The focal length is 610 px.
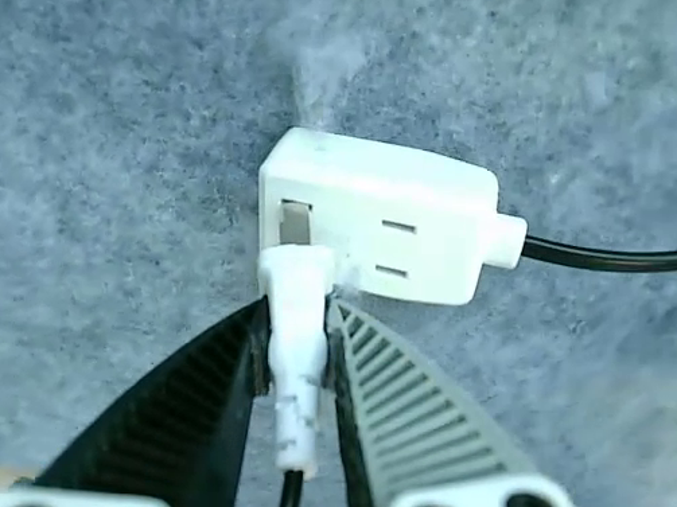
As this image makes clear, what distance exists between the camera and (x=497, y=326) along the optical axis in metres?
0.163

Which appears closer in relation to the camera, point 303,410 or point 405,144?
point 303,410

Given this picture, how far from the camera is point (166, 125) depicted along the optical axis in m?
0.136

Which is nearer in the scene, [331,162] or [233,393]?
[233,393]

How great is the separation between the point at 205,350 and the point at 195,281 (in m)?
0.046

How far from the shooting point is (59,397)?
16.9 centimetres

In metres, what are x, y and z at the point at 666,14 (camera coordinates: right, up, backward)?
(0.069, 0.051, -0.130)

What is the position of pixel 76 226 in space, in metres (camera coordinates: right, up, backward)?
(-0.064, 0.007, -0.146)

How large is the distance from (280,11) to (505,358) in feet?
0.350

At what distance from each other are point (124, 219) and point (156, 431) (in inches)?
2.73

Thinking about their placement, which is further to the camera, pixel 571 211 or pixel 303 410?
pixel 571 211

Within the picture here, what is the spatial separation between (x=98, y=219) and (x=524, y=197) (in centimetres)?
10.3

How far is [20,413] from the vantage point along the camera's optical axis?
0.562 ft

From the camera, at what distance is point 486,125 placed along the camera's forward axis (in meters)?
0.140

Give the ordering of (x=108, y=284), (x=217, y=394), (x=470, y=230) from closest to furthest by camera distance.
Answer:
(x=217, y=394), (x=470, y=230), (x=108, y=284)

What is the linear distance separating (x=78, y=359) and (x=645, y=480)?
0.171 meters

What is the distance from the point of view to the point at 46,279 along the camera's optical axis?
0.153 meters

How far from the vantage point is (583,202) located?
0.149m

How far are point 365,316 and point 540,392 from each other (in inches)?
2.98

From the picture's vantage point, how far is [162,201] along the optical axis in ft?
0.474

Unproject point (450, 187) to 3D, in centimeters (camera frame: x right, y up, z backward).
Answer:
(2.4, 1.4, -13.0)

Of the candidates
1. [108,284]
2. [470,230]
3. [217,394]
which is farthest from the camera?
[108,284]

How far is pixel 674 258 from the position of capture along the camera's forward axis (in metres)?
0.151
